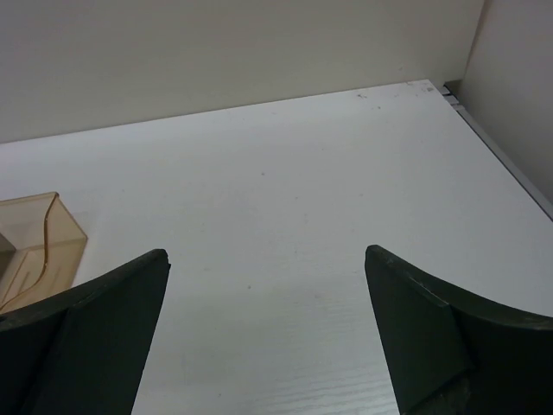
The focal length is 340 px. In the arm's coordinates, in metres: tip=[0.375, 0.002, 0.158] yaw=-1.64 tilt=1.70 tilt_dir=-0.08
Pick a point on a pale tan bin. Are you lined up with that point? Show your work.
Pale tan bin: pixel (37, 224)
Spot straight below the gripper: (297, 379)
Gap right in the picture: about -0.259 m
Gap up in the picture: about 0.150 m
Picture right, in the arm's axes = (cos(yaw), sin(yaw)) = (cos(-1.64), sin(-1.64)) = (-0.069, -0.998)
Picture up, in the arm's axes = (-sin(yaw), cos(yaw)) = (0.998, -0.069)
Move = gap right * picture right + gap up * picture up = -0.259 * (-0.069, -0.998) + 0.150 * (0.998, -0.069) = (0.168, 0.248) m
New position = tip + move = (0.375, 0.002) + (0.168, 0.248) = (0.543, 0.250) m
Distance to move = sqrt(0.168^2 + 0.248^2) = 0.300 m
Lined up (within 0.02 m)? 0.300 >= 0.02, so no
